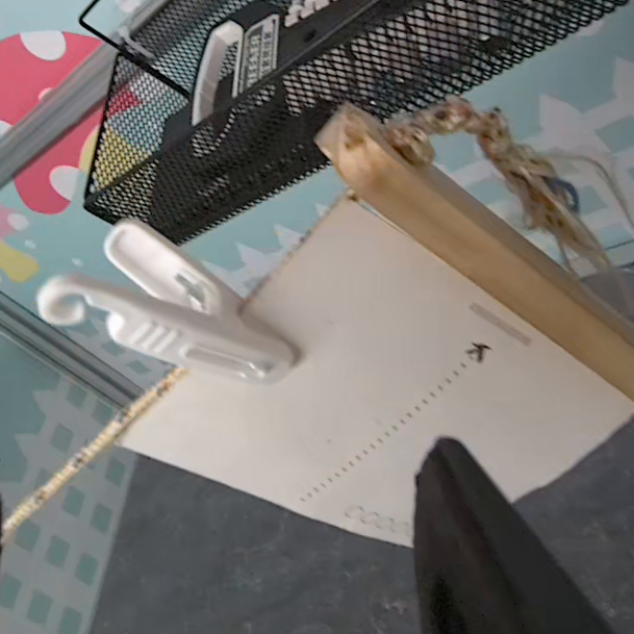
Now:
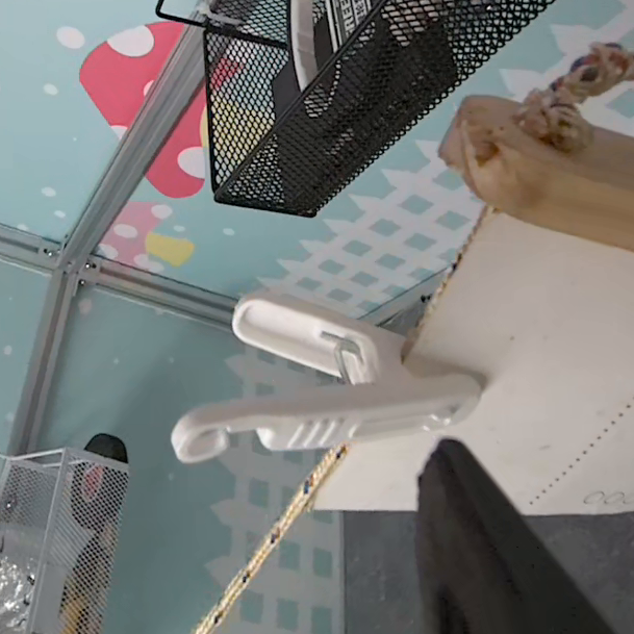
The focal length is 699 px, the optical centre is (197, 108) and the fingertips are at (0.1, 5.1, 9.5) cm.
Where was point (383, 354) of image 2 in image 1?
[224, 303]
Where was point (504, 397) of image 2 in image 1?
[310, 377]
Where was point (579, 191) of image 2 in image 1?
[413, 190]
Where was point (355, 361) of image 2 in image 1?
[199, 305]
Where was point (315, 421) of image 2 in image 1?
[158, 324]
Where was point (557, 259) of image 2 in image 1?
[383, 256]
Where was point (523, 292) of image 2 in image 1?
[349, 279]
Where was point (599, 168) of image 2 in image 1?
[431, 180]
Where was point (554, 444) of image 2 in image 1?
[336, 440]
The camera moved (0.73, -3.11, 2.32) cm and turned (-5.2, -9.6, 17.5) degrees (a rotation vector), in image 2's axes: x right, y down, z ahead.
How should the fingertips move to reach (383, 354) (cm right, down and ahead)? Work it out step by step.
In image 1: (224, 303)
Lens distortion: small
With the camera's turn undone = (224, 303) rotated by (5.2, 9.6, -17.5) degrees = (389, 206)
Shift in y = 206 - 354 = -148 px
Pixels from centre = 206 - 108 = 98 px
Depth = (focal length * move down - pixels from centre * move ahead) / shift = (699 * (-3.11) - 98 * 2.32) / (-148) = (-2173.89 - 227.36) / (-148) = -2401.25 / (-148) = 16.2 cm
Right of the camera: about 4.3 cm
Down from the camera: about 5.3 cm
From the fingertips = (right, down, depth) - fingertips = (4.3, 5.3, 16.2) - (0.1, 5.1, 9.5) = (4.2, 0.2, 6.7) cm
Between the fingers? no
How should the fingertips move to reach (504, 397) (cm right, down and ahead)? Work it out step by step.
In image 1: (310, 377)
Lens distortion: small
With the camera's turn undone = (310, 377) rotated by (5.2, 9.6, -17.5) degrees = (497, 254)
Shift in y = 254 - 397 = -143 px
Pixels from centre = 254 - 108 = 146 px
Depth = (focal length * move down - pixels from centre * move ahead) / shift = (699 * (-3.11) - 146 * 2.32) / (-143) = (-2173.89 - 338.72) / (-143) = -2512.61 / (-143) = 17.6 cm
Right of the camera: about 7.7 cm
Down from the camera: about 6.8 cm
From the fingertips = (right, down, depth) - fingertips = (7.7, 6.8, 17.6) - (0.1, 5.1, 9.5) = (7.6, 1.7, 8.1) cm
Between the fingers? no
